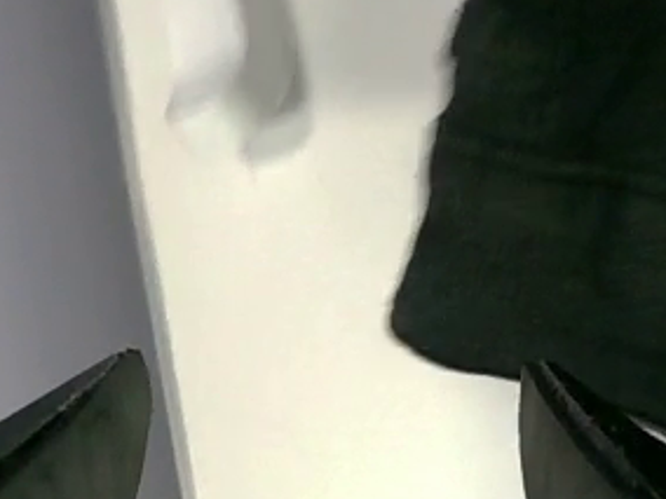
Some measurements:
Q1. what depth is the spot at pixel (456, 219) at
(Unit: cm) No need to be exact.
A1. 23 centimeters or so.

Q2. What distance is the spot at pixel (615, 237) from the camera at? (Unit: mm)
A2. About 204 millimeters.

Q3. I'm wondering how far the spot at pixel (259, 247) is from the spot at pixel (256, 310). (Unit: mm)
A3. Close to 20 millimeters.

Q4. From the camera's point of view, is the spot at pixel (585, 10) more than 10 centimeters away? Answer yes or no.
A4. Yes

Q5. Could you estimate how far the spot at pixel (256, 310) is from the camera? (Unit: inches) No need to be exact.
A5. Depth: 11 inches.

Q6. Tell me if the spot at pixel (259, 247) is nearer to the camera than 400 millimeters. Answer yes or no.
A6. Yes

